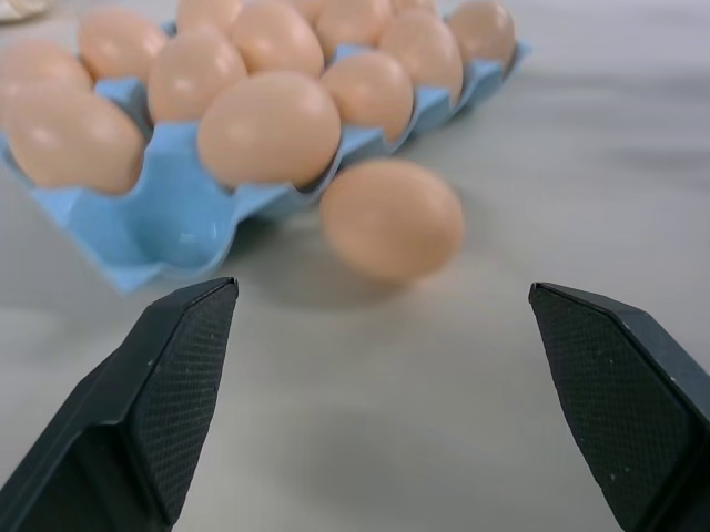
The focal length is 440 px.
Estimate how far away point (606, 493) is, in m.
0.073
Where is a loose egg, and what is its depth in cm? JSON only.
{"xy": [392, 218], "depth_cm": 13.9}
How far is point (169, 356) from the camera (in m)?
0.066
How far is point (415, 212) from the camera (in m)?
0.138
